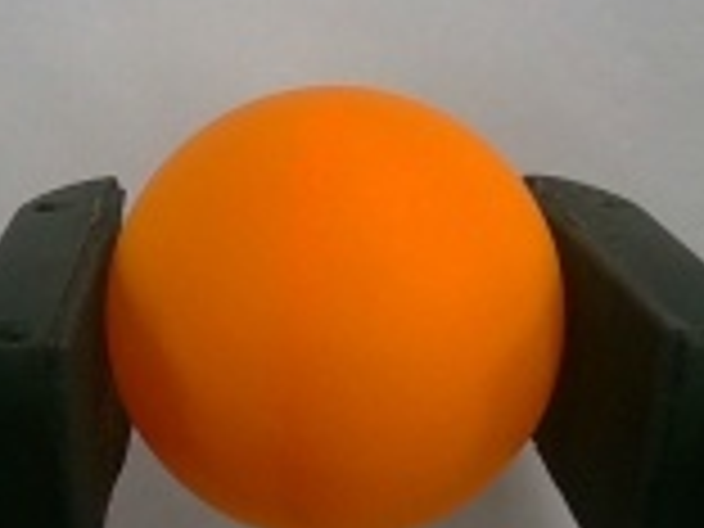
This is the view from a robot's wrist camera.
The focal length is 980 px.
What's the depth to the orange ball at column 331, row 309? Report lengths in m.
0.083
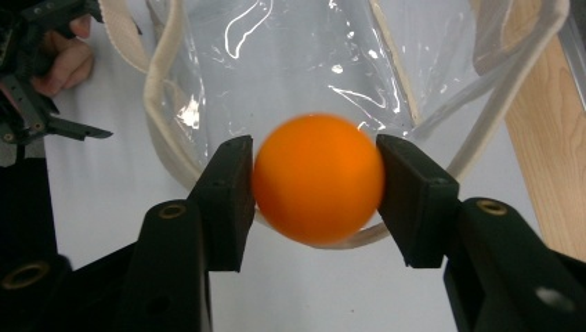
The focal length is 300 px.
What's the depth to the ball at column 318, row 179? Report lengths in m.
0.085
